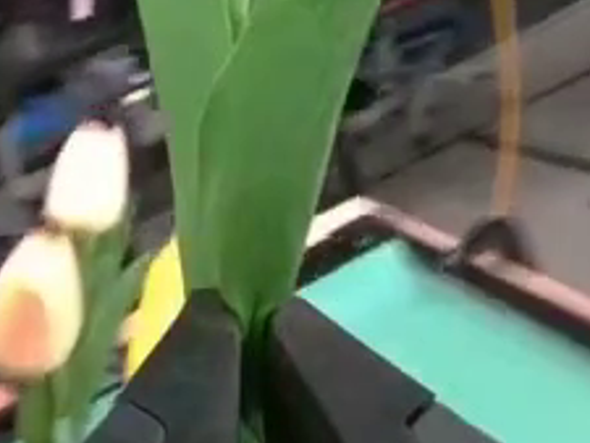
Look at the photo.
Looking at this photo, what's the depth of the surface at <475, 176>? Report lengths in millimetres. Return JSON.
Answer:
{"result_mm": 3081}
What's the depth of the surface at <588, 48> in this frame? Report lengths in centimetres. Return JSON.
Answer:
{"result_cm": 379.7}
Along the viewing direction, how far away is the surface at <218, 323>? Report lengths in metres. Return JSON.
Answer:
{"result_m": 0.094}
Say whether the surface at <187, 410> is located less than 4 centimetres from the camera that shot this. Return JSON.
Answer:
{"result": false}
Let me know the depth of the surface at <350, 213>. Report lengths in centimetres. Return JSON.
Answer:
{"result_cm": 95.1}
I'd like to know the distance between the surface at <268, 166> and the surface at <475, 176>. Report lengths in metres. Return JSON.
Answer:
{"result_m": 3.042}
